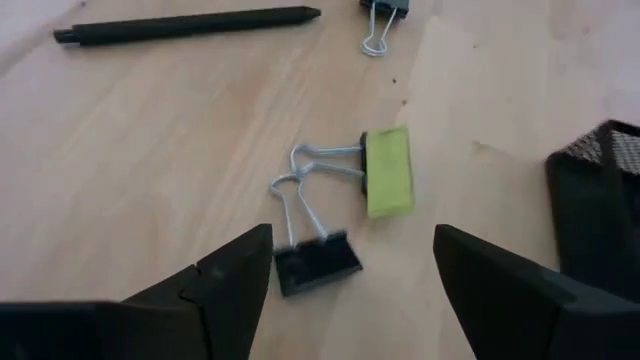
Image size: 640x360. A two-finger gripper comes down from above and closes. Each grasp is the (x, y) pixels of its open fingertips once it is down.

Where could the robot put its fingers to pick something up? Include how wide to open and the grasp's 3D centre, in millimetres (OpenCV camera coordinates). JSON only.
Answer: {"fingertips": [[340, 173], [419, 181]], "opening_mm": 40, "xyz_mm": [29, -2, 158]}

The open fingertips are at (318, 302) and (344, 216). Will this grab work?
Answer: No

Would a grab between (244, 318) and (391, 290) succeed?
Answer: No

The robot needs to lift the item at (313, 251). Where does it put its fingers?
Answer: [[256, 282], [370, 251]]

